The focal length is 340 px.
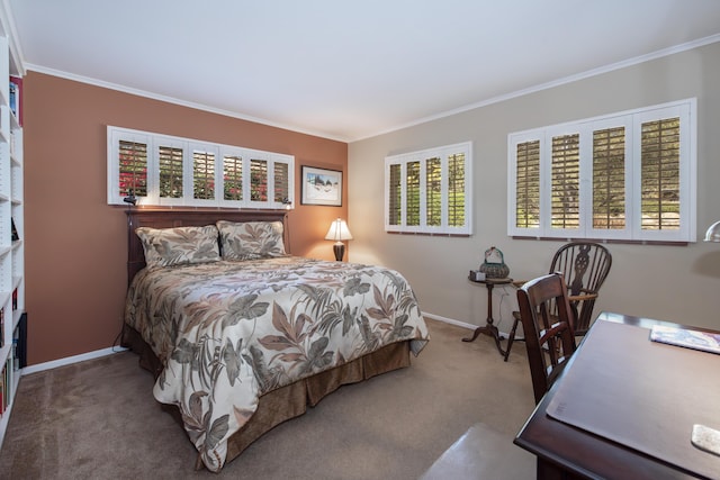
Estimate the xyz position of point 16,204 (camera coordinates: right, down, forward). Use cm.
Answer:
(-252, -26, 253)

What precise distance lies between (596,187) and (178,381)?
3318 mm

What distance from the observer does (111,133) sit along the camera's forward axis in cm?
307

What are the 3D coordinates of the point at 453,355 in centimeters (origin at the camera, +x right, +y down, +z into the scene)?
(82, 101, 301)

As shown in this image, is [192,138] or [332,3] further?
[192,138]

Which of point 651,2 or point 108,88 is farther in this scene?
point 108,88

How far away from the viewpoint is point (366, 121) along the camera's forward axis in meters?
4.25

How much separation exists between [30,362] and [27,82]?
2.21m

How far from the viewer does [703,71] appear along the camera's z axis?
2.43 meters

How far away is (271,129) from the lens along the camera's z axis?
422 centimetres

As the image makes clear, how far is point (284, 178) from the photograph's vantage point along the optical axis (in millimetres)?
4320

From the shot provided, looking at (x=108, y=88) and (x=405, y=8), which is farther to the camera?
(x=108, y=88)

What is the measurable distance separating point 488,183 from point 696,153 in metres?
1.55

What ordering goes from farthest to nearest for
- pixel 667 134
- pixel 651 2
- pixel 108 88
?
pixel 108 88 → pixel 667 134 → pixel 651 2

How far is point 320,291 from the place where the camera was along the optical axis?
7.08ft

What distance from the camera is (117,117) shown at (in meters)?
3.13

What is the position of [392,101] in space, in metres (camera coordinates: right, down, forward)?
(0.33, -1.43, 3.56)

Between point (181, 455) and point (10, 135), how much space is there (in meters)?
2.25

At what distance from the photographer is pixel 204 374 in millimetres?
1624

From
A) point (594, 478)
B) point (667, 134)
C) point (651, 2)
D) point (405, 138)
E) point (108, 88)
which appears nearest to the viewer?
point (594, 478)

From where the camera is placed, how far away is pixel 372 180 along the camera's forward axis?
4.75m

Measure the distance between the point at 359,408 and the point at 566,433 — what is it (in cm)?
168

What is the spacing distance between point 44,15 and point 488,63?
9.92 feet
